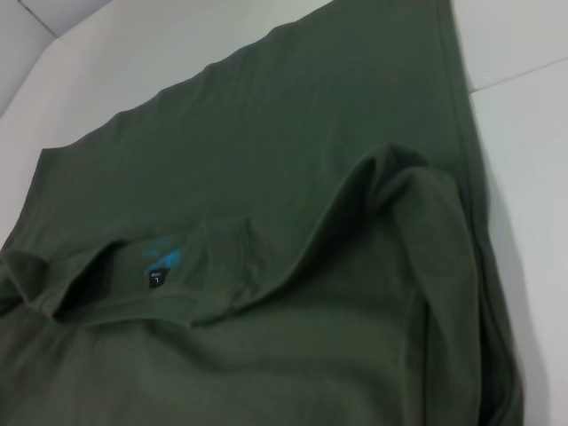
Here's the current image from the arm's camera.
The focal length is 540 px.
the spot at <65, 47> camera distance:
98.7 cm
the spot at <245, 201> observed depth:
39.5 cm
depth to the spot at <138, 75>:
68.5 cm
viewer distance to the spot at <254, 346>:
30.3 cm
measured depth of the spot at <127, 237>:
46.2 cm
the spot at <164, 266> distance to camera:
40.3 cm
